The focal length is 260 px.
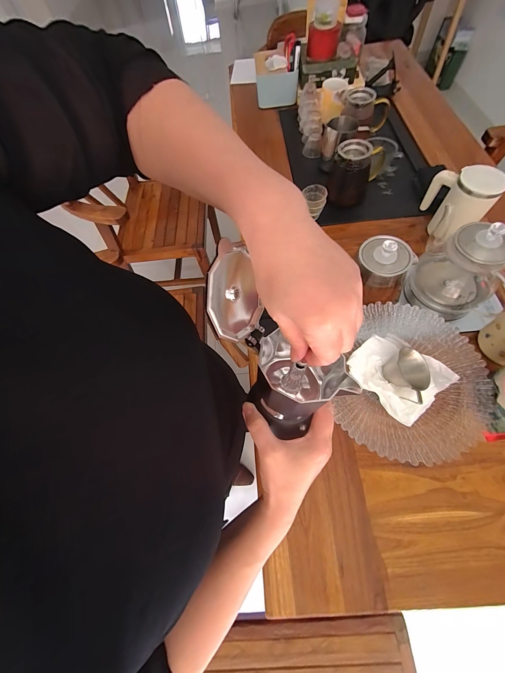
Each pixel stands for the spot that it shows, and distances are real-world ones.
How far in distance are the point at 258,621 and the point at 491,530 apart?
0.56m

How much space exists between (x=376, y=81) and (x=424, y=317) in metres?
1.11

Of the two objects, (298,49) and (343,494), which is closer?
(343,494)

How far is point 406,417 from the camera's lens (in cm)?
44.2

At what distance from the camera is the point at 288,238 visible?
183 millimetres

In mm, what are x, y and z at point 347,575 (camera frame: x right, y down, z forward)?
(146, 365, 402)

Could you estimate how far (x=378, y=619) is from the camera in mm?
613

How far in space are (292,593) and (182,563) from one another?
30.2 cm

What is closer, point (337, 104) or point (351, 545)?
point (351, 545)

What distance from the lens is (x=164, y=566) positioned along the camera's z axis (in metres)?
0.21

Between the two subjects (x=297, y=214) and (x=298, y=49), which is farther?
(x=298, y=49)

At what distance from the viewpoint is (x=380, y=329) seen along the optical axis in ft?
1.69

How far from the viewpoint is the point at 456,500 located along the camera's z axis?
436 millimetres

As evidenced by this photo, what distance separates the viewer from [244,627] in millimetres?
627

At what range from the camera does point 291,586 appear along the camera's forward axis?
401 millimetres

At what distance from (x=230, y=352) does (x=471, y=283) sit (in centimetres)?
51.3

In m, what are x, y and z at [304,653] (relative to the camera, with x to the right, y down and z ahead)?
(0.118, 0.713, 0.592)

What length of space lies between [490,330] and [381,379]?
248mm

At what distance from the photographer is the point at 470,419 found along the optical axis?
16.50 inches

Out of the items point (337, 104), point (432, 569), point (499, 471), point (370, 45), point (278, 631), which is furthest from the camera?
point (370, 45)

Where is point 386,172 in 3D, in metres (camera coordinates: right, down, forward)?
(0.406, -0.496, 0.796)

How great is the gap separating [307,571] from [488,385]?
41.4 cm

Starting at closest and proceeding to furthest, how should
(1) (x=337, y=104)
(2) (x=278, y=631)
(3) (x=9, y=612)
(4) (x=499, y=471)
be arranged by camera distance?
(3) (x=9, y=612) < (4) (x=499, y=471) < (2) (x=278, y=631) < (1) (x=337, y=104)
